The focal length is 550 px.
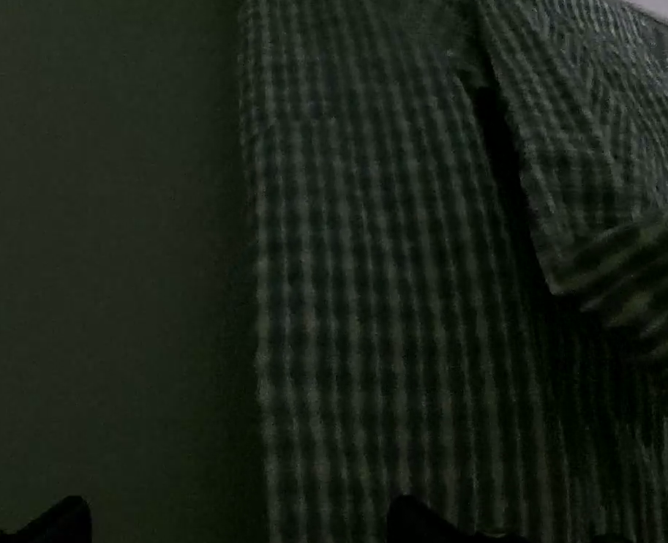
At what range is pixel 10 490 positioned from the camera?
0.190 meters

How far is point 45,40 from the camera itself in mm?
311

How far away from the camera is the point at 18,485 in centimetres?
19.2

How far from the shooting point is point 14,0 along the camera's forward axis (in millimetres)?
330

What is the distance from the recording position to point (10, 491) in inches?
7.48
